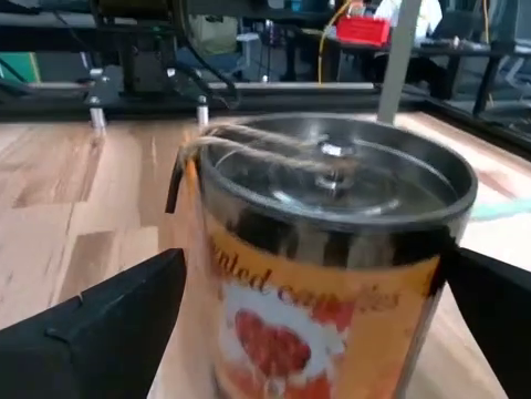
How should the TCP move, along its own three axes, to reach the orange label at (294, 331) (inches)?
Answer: Left: 0.4 inches, down: 0.1 inches, back: 1.1 inches
